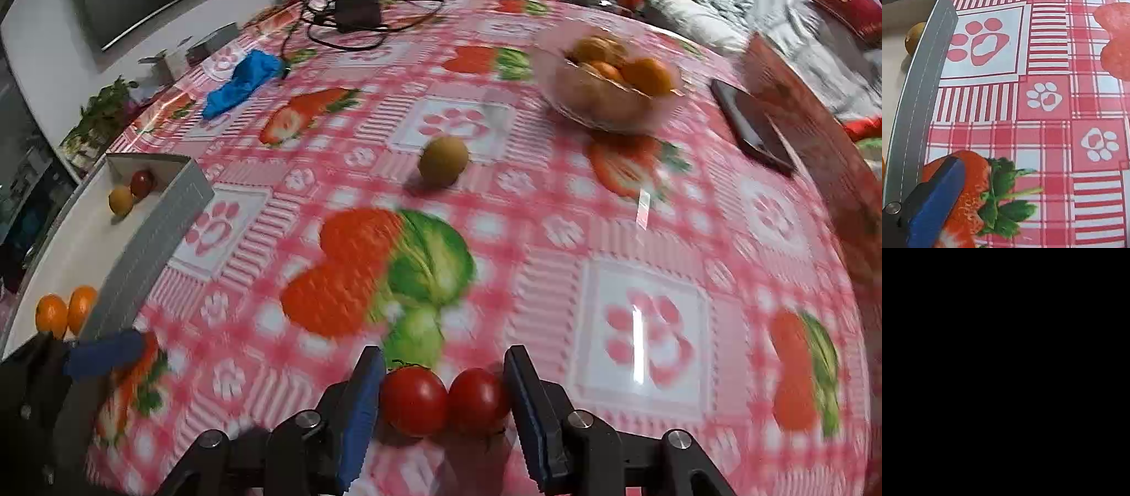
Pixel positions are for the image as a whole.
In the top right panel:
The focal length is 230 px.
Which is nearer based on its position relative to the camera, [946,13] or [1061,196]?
[1061,196]

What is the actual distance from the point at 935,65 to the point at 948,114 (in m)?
0.03

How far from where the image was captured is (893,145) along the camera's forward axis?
0.10 metres

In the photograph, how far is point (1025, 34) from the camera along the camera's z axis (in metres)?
0.15

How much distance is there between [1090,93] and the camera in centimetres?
12.3

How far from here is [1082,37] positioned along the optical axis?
0.14 m

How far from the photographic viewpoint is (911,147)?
117mm

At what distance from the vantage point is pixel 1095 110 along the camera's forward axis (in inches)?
4.68

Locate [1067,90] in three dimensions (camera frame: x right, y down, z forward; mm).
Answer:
(35, -19, 127)

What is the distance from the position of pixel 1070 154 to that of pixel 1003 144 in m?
0.04

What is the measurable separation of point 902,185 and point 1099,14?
0.17 meters

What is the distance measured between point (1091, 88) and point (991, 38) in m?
0.08

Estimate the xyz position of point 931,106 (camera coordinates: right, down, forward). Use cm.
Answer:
(-4.7, -0.9, 14.1)

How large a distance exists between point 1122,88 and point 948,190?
108 millimetres

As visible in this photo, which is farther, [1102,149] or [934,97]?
[934,97]

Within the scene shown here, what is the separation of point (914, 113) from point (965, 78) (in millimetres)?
43

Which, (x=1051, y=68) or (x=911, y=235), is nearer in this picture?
(x=911, y=235)

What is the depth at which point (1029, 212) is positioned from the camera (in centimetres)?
10.9

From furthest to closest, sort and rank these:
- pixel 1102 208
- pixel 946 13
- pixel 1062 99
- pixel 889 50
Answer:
pixel 889 50
pixel 946 13
pixel 1062 99
pixel 1102 208

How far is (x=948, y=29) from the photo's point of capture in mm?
154

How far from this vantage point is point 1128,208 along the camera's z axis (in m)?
0.10

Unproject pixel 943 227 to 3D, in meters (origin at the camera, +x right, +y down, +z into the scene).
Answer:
(-0.037, 0.057, 0.117)

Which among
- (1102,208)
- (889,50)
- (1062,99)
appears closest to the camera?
(1102,208)
